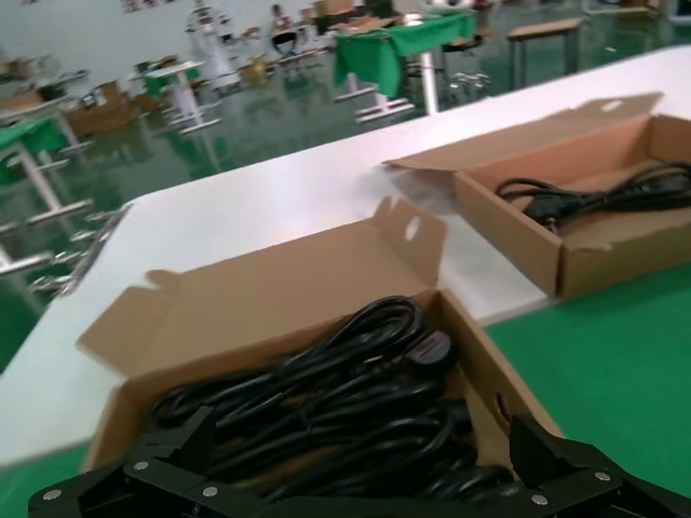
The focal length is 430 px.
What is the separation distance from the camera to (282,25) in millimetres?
6310

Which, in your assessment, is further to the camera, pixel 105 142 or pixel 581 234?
pixel 105 142

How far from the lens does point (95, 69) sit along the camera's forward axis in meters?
6.015

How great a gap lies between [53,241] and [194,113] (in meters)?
2.868

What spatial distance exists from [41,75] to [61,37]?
59.0 centimetres

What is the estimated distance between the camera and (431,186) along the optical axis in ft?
1.864

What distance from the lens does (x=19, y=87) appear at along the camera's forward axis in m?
5.737

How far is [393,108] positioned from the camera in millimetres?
4013

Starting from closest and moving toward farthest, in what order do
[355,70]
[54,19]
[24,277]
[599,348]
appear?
[599,348], [24,277], [355,70], [54,19]

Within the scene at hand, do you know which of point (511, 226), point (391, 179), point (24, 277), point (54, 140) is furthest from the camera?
point (54, 140)

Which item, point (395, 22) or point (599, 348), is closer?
point (599, 348)

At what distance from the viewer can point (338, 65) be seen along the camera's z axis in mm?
3638

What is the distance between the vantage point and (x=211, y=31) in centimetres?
614.1

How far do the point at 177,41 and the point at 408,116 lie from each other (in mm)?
4306

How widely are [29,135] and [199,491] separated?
3.963m

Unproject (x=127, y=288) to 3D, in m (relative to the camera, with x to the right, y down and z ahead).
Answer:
(-0.210, 0.032, 0.412)

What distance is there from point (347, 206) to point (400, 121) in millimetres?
3302

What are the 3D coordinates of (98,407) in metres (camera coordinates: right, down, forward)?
(-0.202, 0.126, 0.348)

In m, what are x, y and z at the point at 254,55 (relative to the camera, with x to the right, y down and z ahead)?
(-1.337, -3.045, 6.386)

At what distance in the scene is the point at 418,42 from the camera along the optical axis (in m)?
2.568

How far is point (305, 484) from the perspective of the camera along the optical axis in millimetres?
225

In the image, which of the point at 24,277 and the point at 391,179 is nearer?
the point at 391,179

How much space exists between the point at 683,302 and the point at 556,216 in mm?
116
